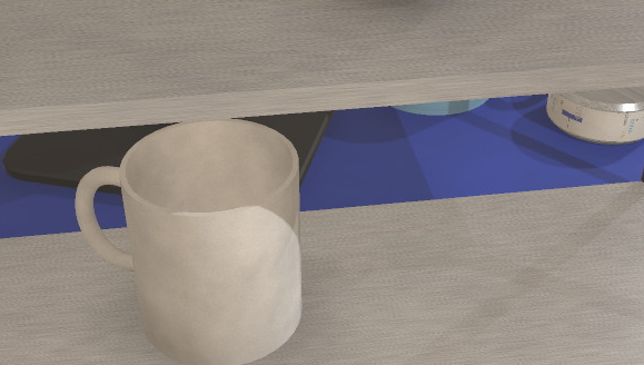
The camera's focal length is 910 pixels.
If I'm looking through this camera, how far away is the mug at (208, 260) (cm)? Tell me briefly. About 44.0 cm.
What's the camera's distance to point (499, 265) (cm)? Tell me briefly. 55.0 cm, roughly.
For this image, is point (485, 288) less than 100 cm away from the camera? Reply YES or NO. YES
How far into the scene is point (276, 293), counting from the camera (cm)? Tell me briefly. I'd say 47.1 cm.
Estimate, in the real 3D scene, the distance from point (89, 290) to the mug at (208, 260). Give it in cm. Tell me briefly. I'd say 12.5 cm.
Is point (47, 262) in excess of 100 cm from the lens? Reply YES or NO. NO
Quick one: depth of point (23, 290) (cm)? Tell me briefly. I'd say 53.2 cm.
